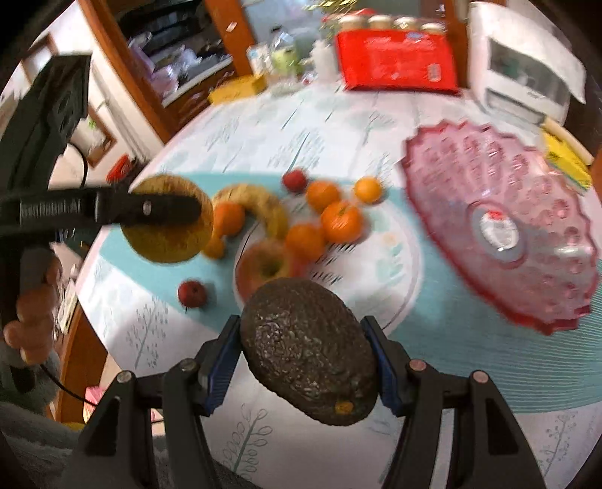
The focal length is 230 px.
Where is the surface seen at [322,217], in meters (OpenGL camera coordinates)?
(0.021, 0.041, -0.229)

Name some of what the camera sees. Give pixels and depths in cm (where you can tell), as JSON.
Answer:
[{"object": "apple", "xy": [265, 267], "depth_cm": 18.4}, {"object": "pear", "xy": [166, 241], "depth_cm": 12.2}, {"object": "small red fruit", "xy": [192, 293], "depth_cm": 22.2}, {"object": "white plate", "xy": [395, 271], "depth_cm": 21.2}, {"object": "red package", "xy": [395, 64]}, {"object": "pink dish", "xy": [504, 211]}]

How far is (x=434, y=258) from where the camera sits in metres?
0.21

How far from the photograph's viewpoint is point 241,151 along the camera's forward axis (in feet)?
1.25

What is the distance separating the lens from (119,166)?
971 mm

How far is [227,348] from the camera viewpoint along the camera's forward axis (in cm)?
8.7

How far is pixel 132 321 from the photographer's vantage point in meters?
0.26

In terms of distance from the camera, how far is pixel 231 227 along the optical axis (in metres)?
0.26

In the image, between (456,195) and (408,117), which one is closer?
(456,195)

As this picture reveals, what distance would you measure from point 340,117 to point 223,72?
5.387 ft

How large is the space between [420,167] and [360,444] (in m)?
0.27

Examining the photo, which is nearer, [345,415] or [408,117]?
[345,415]

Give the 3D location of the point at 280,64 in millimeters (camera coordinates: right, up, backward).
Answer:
(-63, 558, -482)

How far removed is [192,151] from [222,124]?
112 mm

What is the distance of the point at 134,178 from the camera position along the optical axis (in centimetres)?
108.6

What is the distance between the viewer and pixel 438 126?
212 mm

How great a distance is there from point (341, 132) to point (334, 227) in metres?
0.22

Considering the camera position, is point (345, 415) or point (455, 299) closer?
point (345, 415)
